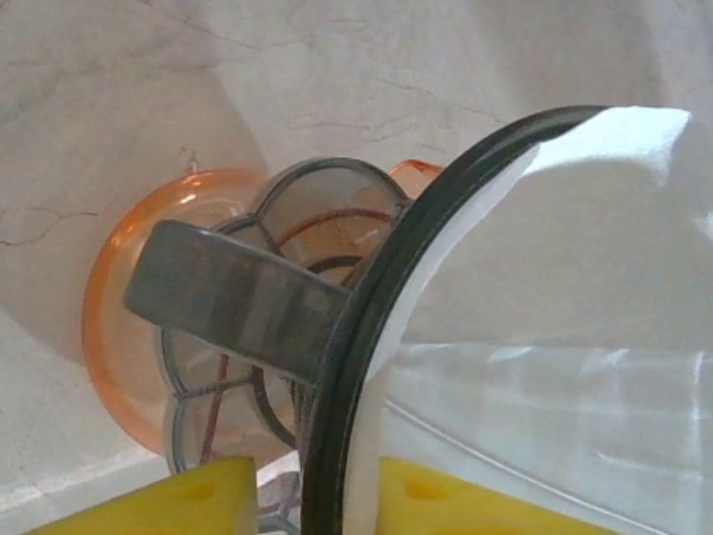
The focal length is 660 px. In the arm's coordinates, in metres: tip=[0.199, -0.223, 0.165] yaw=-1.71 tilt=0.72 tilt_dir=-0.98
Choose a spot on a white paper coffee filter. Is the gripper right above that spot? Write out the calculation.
White paper coffee filter: pixel (591, 356)
Spot straight below the gripper: (61, 351)
Offset right in the picture ≈ 0.070 m
Offset up in the picture ≈ 0.012 m
Picture right, in the arm's axes = (cos(yaw), sin(yaw)) = (cos(-1.71), sin(-1.71)) = (-0.139, -0.990)
Picture up, in the arm's axes = (-sin(yaw), cos(yaw)) = (0.990, -0.139)
Move = offset right × picture right + offset up × picture up = 0.070 × (-0.139, -0.990) + 0.012 × (0.990, -0.139) = (0.002, -0.071) m
New position = tip + move = (0.199, -0.223) + (0.002, -0.071) = (0.201, -0.294) m
Distance to move = √(0.002² + (-0.071)²) = 0.071 m
Lined up (within 0.02 m)? 0.071 ≥ 0.02, so no
